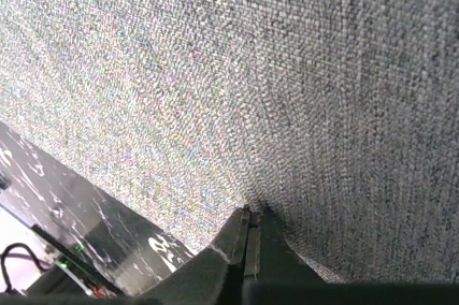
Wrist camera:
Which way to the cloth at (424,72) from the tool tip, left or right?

Right

